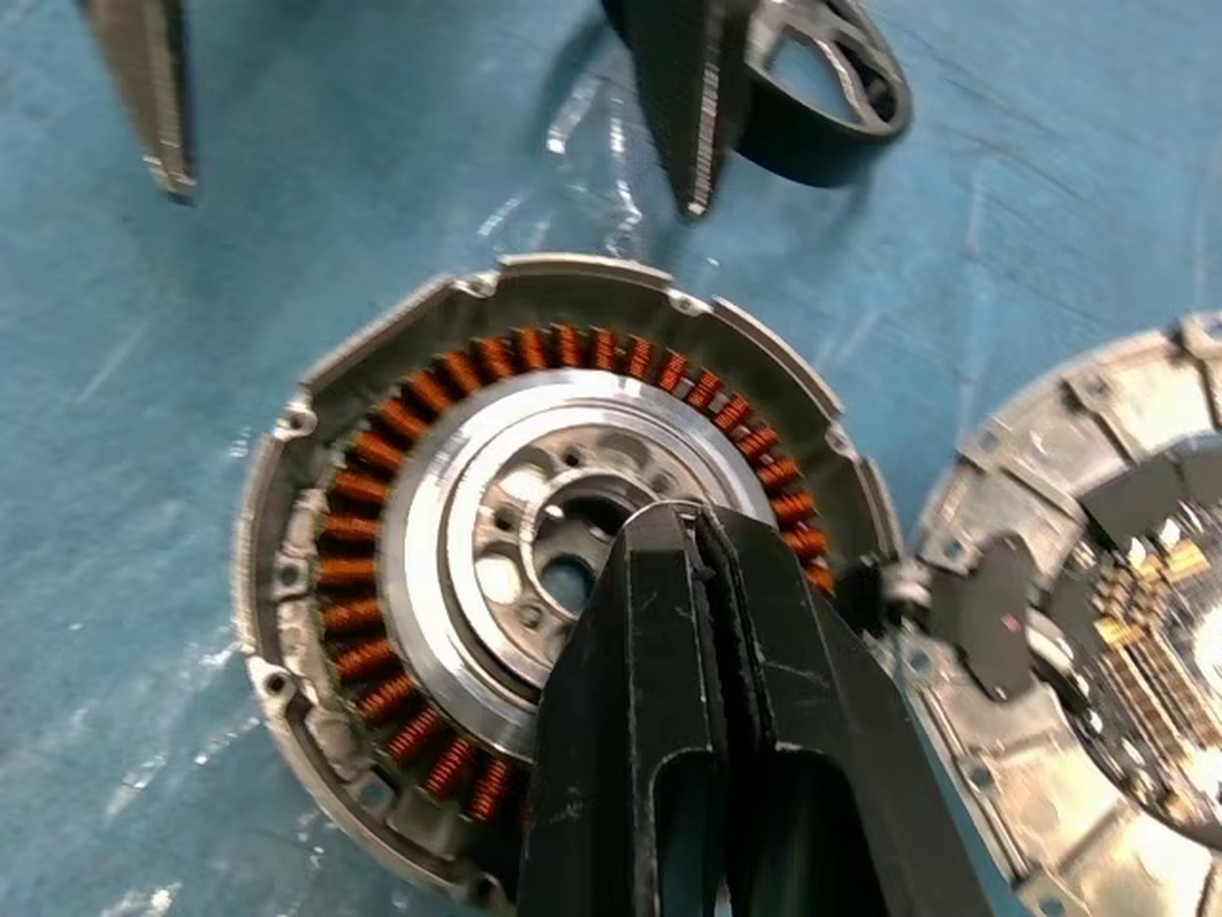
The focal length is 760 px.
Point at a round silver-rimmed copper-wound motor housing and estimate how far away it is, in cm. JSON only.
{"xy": [447, 478], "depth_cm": 10.7}
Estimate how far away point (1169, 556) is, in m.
0.108
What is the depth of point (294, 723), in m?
0.089
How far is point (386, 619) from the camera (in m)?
0.100
